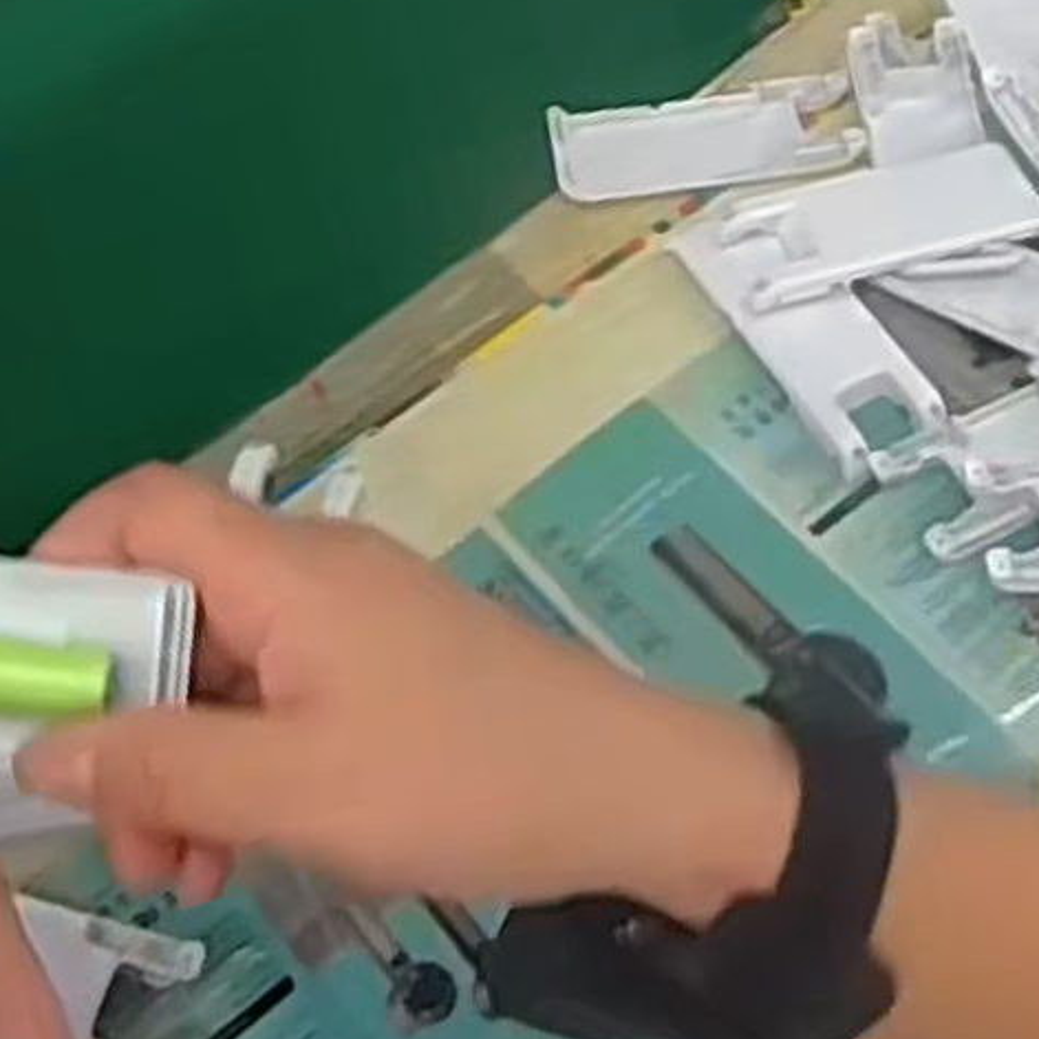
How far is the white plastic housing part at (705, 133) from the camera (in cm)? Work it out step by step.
Edge pixels: (553, 169), (861, 129)
Real span ≈ 10.8 cm
Span in pixels = √((861 − 553)² + (169 − 129)²) = 311 px
Focal length ≈ 1660 px
Depth = focal length × real span ÷ span in pixels = 1660 × 10.8 ÷ 311 = 57.6 cm
